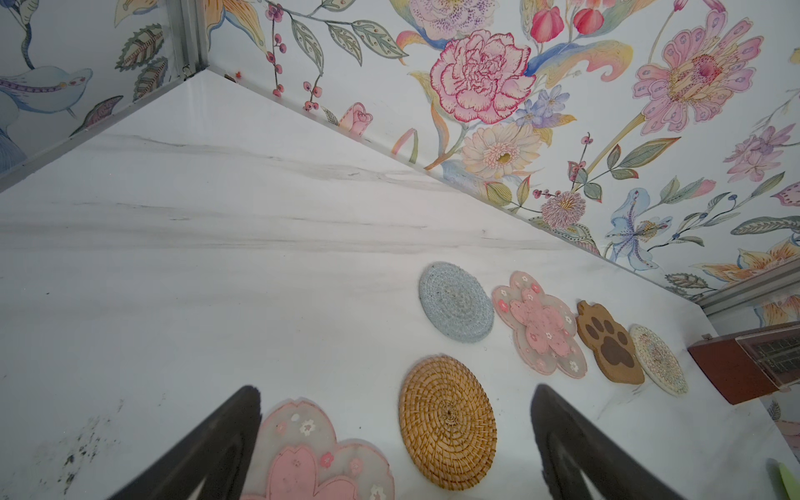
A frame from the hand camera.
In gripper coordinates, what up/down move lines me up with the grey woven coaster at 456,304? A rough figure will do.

For the arm to point straight at the grey woven coaster at 456,304, its up/down shift in gripper coordinates is 14 cm down.

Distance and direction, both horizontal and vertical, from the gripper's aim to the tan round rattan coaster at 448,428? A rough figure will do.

Approximately 5 cm to the right and 18 cm down.

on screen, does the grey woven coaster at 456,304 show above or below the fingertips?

In the 2D image, the grey woven coaster at 456,304 is above the fingertips.

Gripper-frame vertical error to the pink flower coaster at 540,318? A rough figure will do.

The TCP, moving up or down in the gripper's frame to center on the pink flower coaster at 540,318, needs to go 19 cm down.

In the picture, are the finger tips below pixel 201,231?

Yes.

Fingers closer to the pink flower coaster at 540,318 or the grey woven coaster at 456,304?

The grey woven coaster.

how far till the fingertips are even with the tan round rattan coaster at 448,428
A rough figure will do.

11 cm more.

